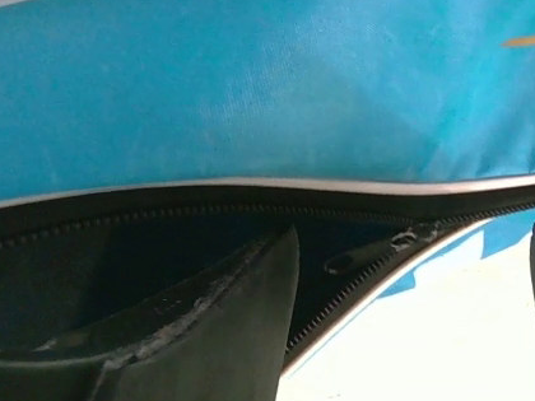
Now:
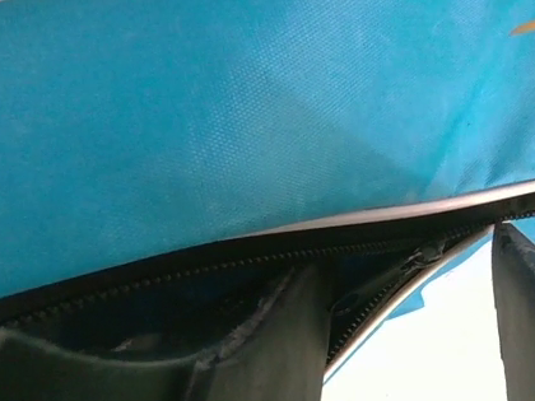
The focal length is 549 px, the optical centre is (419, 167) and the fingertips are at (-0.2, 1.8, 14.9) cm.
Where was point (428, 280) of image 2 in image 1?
[421, 262]
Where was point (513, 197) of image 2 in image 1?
[502, 189]
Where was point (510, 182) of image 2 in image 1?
[498, 175]
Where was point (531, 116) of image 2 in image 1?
[520, 119]
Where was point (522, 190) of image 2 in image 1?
[510, 183]
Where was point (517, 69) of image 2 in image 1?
[507, 77]
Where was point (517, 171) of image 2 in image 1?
[505, 165]
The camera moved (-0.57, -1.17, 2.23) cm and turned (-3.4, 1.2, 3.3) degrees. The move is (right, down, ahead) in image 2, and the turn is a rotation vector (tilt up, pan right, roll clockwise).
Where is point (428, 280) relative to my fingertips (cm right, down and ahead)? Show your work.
In image 1: (421, 262)
Lens distortion: small
Without the rotation = (421, 262) rotated by (3.4, -1.2, -3.3) degrees = (414, 229)
Disparity in y = 229 - 280 = -51 px
Pixels from centre = 229 - 167 = 62 px
Depth = (focal length * move down - pixels from centre * move ahead) / disparity = (549 * (-1.17) - 62 * 2.23) / (-51) = (-642.33 - 138.26) / (-51) = -780.59 / (-51) = 15.3 cm
Right of the camera = (x - centre x) * depth / focal length = (428 - 419) * 15.3 / 549 = 0.3 cm
Down from the camera = (y - centre y) * depth / focal length = (280 - 167) * 15.3 / 549 = 3.1 cm
Offset = (right, down, depth) - fingertips = (0.3, 3.1, 15.3) - (-0.2, 1.8, 14.9) = (0.5, 1.3, 0.4) cm
Would the fingertips close on that exact spot? maybe
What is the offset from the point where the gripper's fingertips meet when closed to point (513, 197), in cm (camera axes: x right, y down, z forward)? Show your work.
In image 1: (502, 189)
Lens distortion: small
Without the rotation = (502, 189) rotated by (3.4, -1.2, -3.3) degrees = (490, 152)
Disparity in y = 152 - 197 = -45 px
Pixels from centre = 152 - 167 = -15 px
Depth = (focal length * move down - pixels from centre * move ahead) / disparity = (549 * (-1.17) - (-15) * 2.23) / (-45) = (-642.33 - (-33.45)) / (-45) = -608.88 / (-45) = 13.5 cm
Right of the camera = (x - centre x) * depth / focal length = (513 - 419) * 13.5 / 549 = 2.3 cm
Down from the camera = (y - centre y) * depth / focal length = (197 - 167) * 13.5 / 549 = 0.7 cm
Offset = (right, down, depth) - fingertips = (2.3, 0.7, 13.5) - (-0.2, 1.8, 14.9) = (2.5, -1.1, -1.4) cm
Would the fingertips close on that exact spot? maybe
